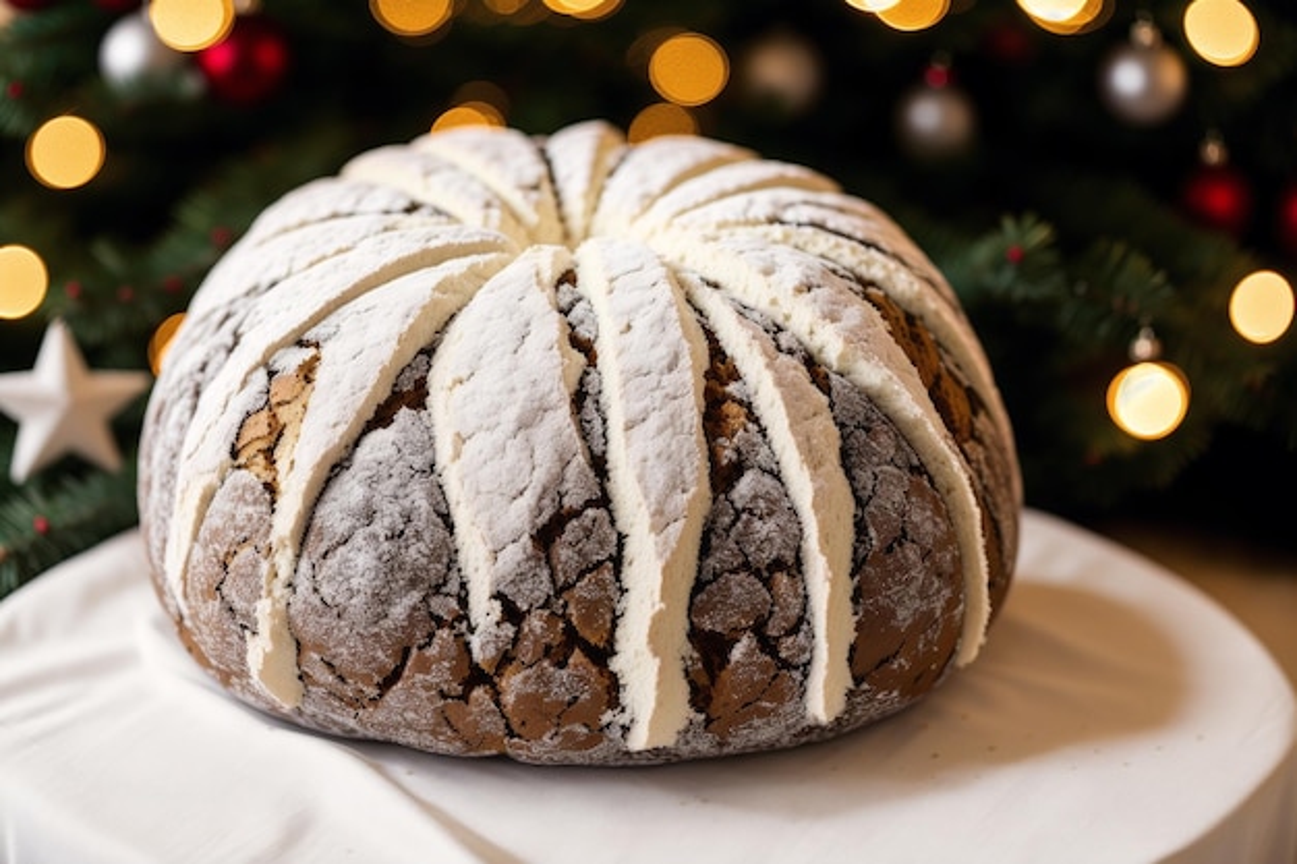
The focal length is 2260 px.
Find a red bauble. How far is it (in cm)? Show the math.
Position in the image: (245, 63)
Opposite edges: (212, 92), (280, 32)
Span in the image = √((280 − 212)² + (92 − 32)²) = 91 px
Actual span ≈ 5.9 cm
Distance from the camera = focal length × actual span ÷ span in the image = 2260 × 5.9 ÷ 91 = 146.5 cm
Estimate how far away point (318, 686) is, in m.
1.061
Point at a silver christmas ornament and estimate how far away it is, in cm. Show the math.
Position in the image: (1144, 77)
Opposite edges: (1142, 125), (1144, 19)
Span in the image = √((1144 − 1142)² + (125 − 19)²) = 106 px
Actual span ≈ 7.1 cm
Distance from the camera = focal length × actual span ÷ span in the image = 2260 × 7.1 ÷ 106 = 151.4 cm
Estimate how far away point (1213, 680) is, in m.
1.146
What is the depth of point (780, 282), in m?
1.093
